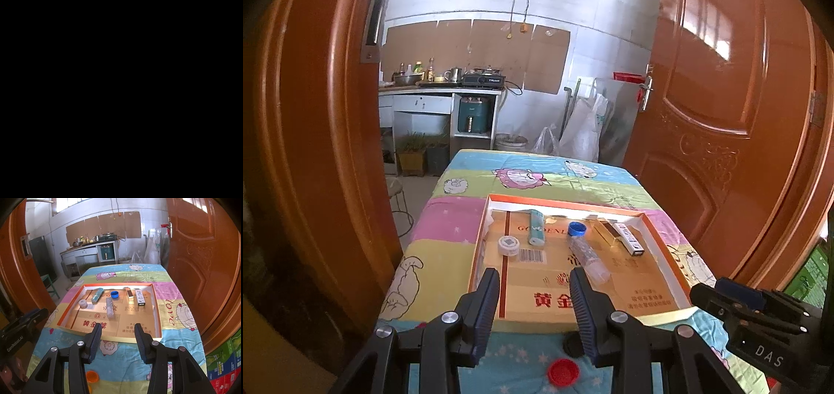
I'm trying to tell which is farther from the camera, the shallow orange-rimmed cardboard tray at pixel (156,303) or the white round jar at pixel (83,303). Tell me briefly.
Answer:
Looks like the white round jar.
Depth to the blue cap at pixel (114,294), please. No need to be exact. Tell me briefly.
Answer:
I'd say 14 in.
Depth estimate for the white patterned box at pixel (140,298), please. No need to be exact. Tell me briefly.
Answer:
The camera is 12 in from the white patterned box at pixel (140,298).
